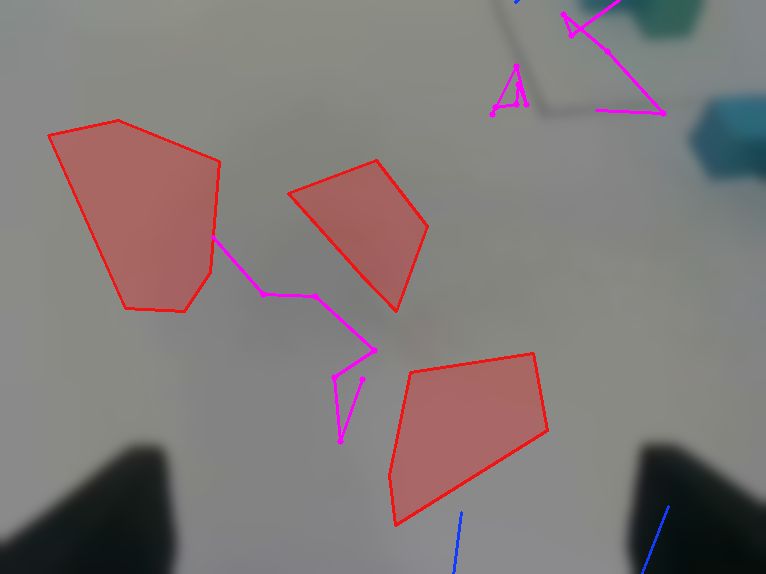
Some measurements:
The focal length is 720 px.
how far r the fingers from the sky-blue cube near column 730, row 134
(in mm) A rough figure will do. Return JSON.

{"result_mm": 448}

